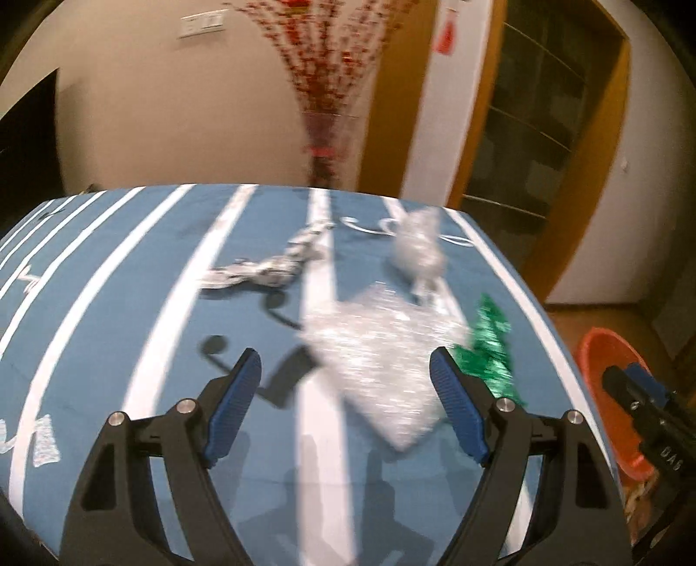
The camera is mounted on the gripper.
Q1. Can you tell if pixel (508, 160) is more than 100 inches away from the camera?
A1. No.

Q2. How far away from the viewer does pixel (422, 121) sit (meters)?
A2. 0.755 meters, roughly.

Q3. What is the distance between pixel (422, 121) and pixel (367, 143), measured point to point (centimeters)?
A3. Straight line: 20.9 centimeters.

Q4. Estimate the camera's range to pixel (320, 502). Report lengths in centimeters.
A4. Depth: 11.5 centimeters.

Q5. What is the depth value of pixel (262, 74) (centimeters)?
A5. It's 61.6 centimeters away.

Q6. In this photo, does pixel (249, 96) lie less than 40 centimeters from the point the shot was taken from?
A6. No.

